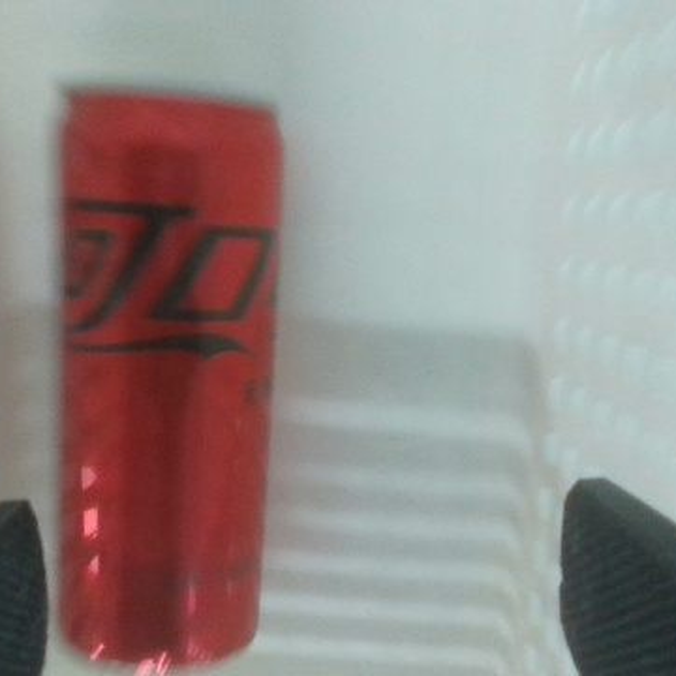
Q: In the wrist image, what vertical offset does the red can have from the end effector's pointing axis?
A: Around 1.7 inches up, I think.
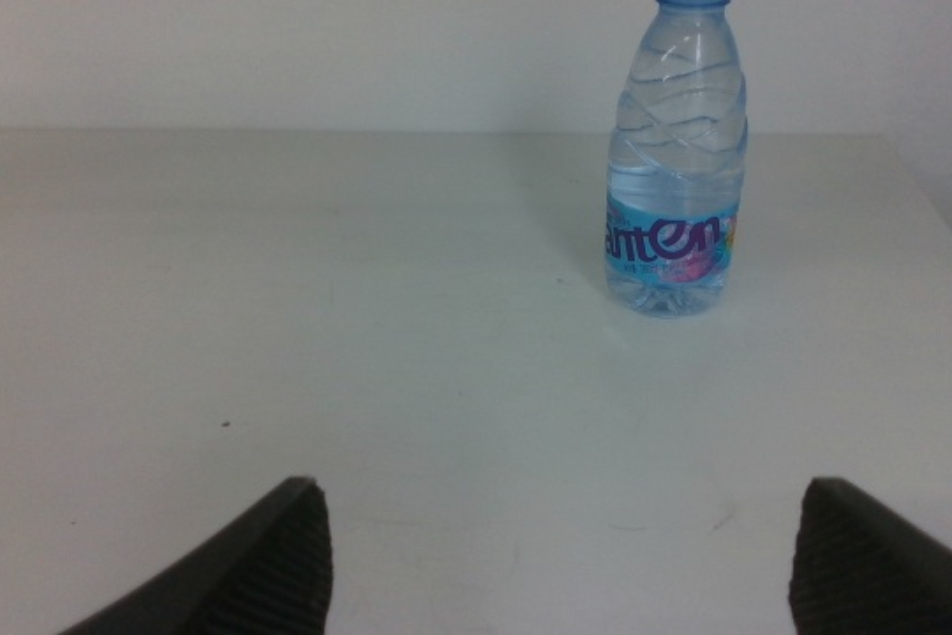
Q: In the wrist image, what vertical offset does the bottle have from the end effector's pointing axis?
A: Around 0.8 inches up, I think.
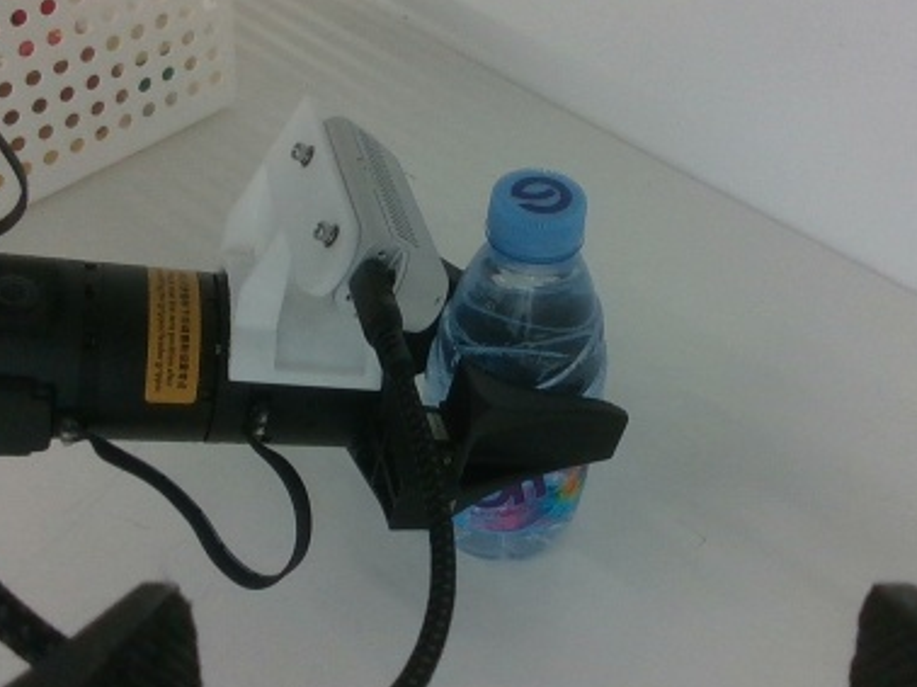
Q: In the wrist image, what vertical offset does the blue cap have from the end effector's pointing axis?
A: Around 0.1 inches up, I think.
